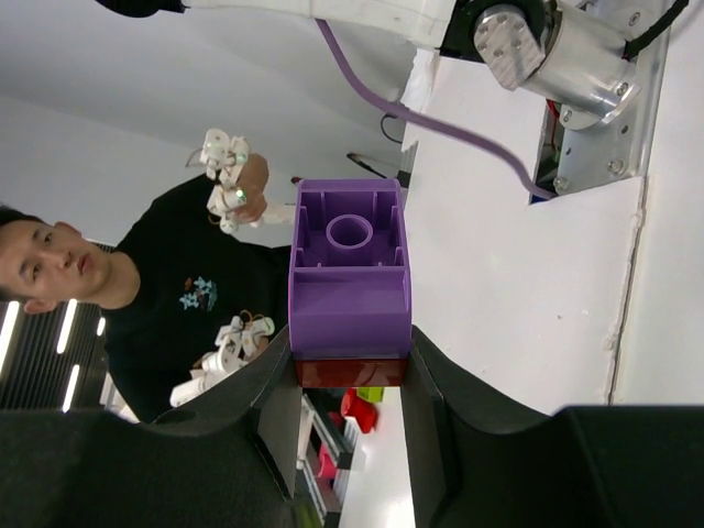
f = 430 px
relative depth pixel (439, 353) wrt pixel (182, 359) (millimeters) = -888
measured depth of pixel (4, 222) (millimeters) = 827
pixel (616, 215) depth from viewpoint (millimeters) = 324
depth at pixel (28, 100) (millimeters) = 1835
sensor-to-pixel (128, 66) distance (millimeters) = 1494
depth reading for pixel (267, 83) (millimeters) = 1482
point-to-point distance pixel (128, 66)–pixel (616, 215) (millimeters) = 1679
